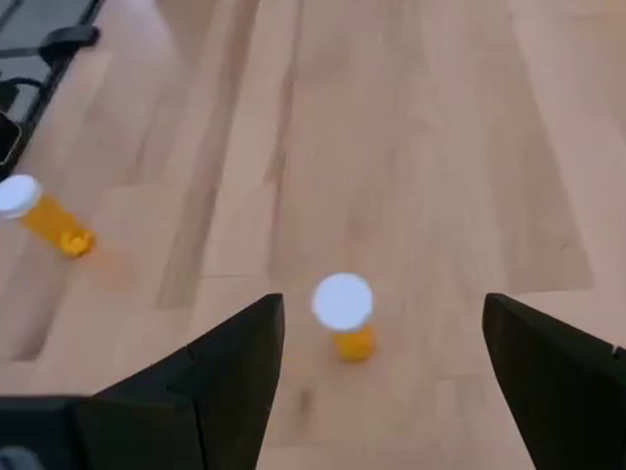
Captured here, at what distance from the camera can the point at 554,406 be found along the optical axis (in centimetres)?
7.3

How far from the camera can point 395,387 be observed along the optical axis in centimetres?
21.7

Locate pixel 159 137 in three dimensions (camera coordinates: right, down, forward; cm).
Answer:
(-12.3, -7.8, 35.1)

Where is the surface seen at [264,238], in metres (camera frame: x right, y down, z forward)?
(-0.031, 0.002, 0.281)

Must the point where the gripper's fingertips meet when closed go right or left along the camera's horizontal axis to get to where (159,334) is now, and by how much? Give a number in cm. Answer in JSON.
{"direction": "left", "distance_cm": 10.9}

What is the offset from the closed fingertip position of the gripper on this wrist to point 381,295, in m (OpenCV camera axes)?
(0.022, 0.016, 0.137)

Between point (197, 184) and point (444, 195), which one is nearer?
point (444, 195)

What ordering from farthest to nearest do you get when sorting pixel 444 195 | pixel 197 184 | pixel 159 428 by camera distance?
pixel 197 184, pixel 444 195, pixel 159 428

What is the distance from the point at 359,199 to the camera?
0.930 feet

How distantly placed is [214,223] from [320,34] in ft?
0.692

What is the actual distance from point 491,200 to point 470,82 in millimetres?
112

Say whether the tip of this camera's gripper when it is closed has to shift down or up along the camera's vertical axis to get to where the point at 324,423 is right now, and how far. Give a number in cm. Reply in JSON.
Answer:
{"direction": "down", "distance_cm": 7.7}

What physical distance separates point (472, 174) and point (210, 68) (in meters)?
0.252

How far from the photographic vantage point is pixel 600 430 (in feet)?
0.202

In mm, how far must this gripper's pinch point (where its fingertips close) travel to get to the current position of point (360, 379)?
128

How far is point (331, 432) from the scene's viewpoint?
0.694 feet

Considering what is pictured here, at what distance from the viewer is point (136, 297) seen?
10.87 inches

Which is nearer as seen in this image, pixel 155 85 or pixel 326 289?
pixel 326 289

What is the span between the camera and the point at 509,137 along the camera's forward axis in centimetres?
28.7

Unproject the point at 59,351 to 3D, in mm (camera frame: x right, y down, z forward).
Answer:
(-154, 71, 266)

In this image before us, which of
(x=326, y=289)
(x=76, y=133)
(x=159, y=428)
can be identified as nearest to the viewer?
(x=159, y=428)

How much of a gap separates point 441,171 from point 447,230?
4.7cm

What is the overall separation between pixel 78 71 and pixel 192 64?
117 millimetres

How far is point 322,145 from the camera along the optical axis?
0.314m

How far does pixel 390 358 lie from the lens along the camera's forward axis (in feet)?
0.738

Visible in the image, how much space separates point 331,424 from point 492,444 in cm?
7.8

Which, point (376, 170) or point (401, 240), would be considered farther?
point (376, 170)
